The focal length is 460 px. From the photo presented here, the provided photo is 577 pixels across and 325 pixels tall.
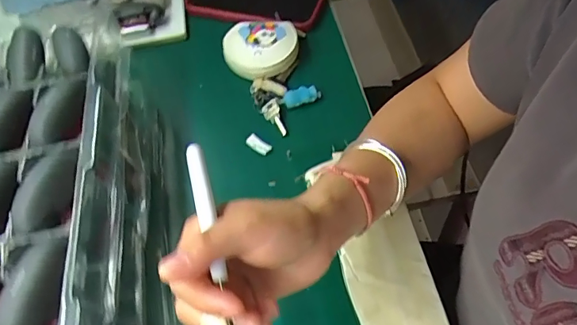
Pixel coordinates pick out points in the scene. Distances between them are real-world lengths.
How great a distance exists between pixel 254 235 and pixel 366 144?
14.6 centimetres

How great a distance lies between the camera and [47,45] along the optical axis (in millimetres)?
405

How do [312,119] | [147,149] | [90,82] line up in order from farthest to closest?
[312,119], [147,149], [90,82]

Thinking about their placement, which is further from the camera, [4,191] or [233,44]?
[233,44]

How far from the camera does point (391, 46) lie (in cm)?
94.2

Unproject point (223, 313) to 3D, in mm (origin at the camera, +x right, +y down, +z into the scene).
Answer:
(-34, 78, 238)

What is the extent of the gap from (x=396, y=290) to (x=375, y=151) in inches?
4.35

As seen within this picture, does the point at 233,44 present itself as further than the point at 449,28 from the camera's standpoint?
No

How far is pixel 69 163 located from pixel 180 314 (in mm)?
141

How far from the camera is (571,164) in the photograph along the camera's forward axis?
0.241 meters

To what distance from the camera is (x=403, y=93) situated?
16.52 inches

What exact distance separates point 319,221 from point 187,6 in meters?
0.382

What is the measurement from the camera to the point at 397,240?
38.7 centimetres

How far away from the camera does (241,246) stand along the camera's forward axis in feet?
0.817

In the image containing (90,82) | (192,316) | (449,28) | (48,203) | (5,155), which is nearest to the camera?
(192,316)

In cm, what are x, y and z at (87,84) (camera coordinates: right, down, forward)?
(-15.9, -6.2, 36.5)

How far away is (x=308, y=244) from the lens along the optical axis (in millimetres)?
276

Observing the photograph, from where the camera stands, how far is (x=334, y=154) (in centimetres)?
43.3

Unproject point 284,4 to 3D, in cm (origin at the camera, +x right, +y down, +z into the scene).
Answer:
(-0.6, -23.1, 67.3)

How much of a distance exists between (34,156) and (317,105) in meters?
0.263

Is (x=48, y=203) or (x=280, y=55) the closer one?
(x=48, y=203)

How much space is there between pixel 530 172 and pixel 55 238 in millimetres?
288

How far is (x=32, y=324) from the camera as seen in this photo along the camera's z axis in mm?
268
